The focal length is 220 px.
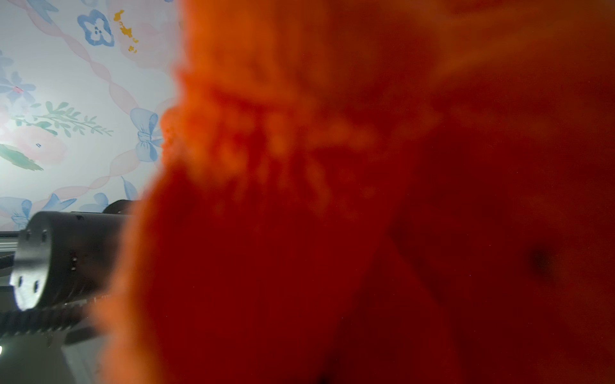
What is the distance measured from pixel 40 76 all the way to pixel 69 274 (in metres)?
0.61

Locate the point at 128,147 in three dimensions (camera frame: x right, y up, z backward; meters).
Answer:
(-0.463, 0.117, -0.602)

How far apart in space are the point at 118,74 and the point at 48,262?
0.57m

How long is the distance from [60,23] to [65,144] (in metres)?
0.26

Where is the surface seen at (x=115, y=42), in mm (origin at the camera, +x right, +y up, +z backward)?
(-413, 324, -498)

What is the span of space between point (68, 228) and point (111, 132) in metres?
0.58

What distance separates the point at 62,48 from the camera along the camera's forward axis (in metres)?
0.47

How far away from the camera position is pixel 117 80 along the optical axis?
52.7 centimetres

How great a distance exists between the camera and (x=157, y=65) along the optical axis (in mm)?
546

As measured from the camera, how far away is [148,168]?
649 mm

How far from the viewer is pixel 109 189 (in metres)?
0.64

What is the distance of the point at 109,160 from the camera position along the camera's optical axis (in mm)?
600

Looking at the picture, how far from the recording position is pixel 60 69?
480mm

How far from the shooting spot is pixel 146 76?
1.793 ft

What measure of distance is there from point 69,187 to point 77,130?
0.16 metres

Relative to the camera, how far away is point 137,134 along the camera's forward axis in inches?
23.47

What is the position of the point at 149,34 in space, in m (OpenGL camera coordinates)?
(-0.346, 0.353, -0.515)

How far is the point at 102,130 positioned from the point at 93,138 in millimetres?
32
